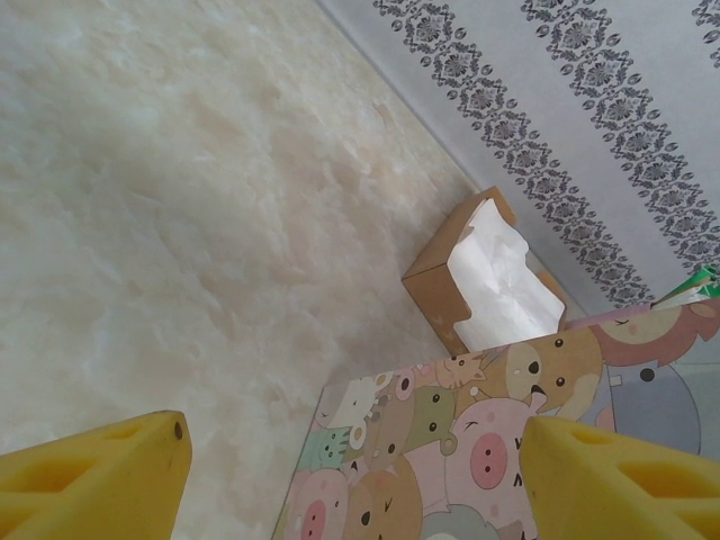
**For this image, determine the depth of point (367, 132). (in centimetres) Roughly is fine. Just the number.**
52

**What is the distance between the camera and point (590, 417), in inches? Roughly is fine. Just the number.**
7

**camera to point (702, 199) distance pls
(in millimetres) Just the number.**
640

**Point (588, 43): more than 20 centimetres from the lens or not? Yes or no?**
yes

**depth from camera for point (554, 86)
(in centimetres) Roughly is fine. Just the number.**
58

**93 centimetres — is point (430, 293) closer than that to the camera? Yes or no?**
yes

